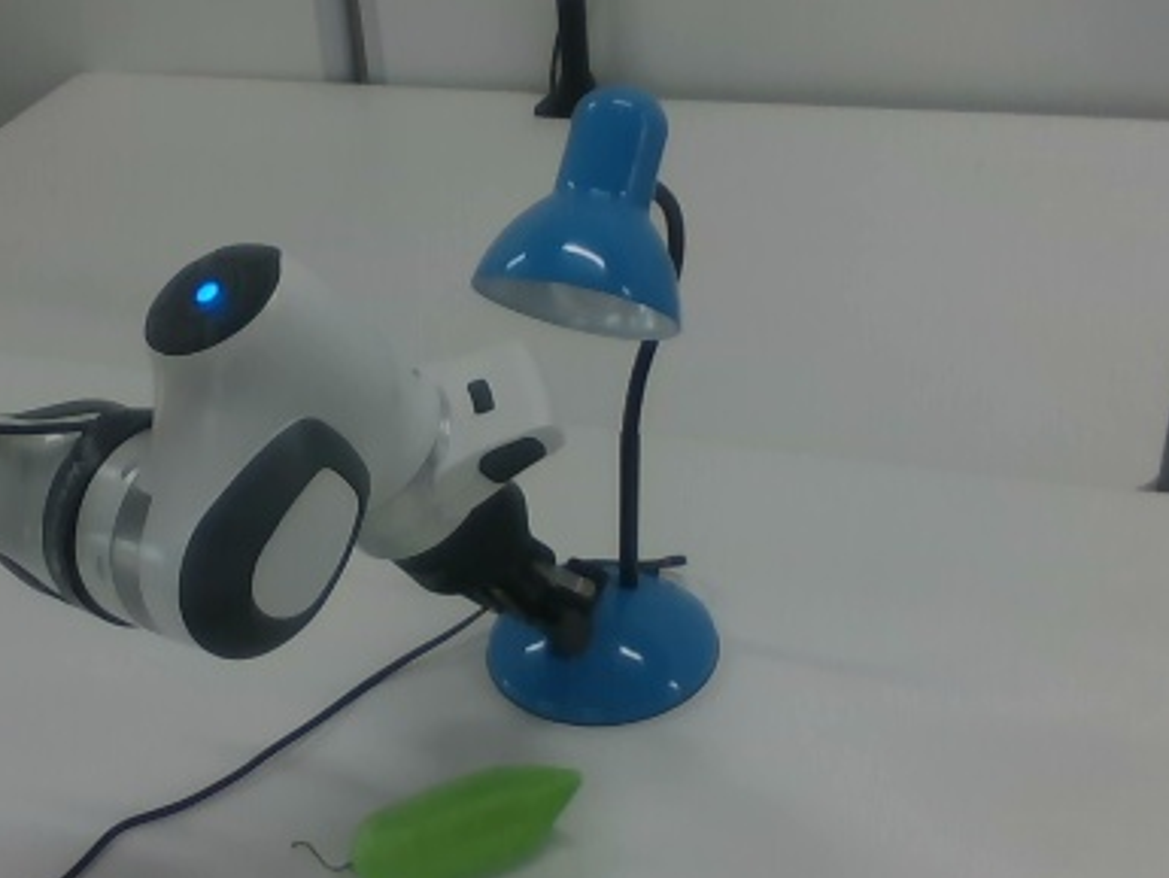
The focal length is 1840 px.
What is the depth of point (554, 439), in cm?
87.9
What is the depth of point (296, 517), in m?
0.795
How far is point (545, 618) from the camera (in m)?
1.002
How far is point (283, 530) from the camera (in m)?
0.792
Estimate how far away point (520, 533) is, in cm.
93.9
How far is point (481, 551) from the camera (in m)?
0.924
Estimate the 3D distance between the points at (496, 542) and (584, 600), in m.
0.061
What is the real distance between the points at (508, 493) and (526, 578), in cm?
4.9
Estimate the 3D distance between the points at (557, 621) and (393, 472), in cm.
19.6
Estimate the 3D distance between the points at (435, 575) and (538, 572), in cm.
5.9
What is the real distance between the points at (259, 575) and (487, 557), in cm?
17.5
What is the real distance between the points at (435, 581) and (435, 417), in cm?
10.4
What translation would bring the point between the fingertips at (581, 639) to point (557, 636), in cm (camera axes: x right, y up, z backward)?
-1.7, 0.4, 2.7
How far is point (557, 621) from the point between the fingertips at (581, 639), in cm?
5.0
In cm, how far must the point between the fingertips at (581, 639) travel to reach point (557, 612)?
5.5
